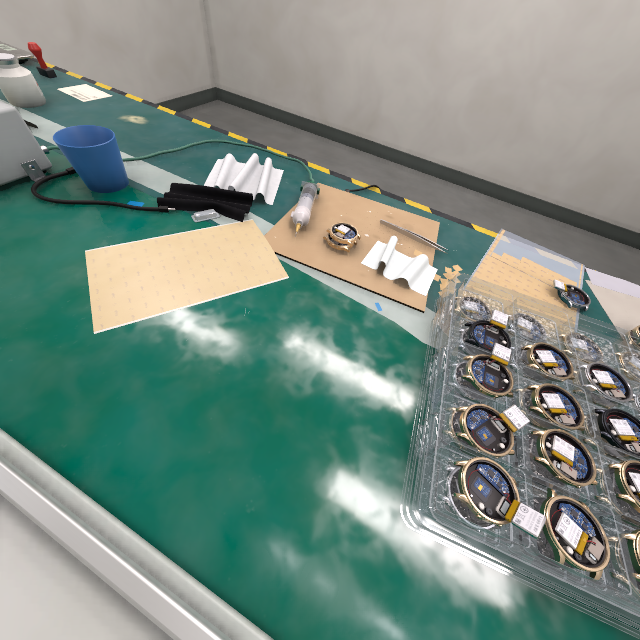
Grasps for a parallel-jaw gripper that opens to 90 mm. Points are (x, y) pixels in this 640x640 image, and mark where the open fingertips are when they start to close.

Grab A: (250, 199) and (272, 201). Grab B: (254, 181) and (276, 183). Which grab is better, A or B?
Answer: B

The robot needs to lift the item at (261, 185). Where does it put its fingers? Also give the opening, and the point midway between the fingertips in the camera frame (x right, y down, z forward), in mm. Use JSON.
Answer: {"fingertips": [[255, 181], [275, 183]], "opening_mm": 37, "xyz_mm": [-101, -257, 509]}

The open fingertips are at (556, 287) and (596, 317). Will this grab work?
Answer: No

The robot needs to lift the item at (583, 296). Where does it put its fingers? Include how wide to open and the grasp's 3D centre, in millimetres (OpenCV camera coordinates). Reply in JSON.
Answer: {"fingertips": [[542, 284], [592, 308]], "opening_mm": 74, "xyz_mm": [383, -37, 423]}

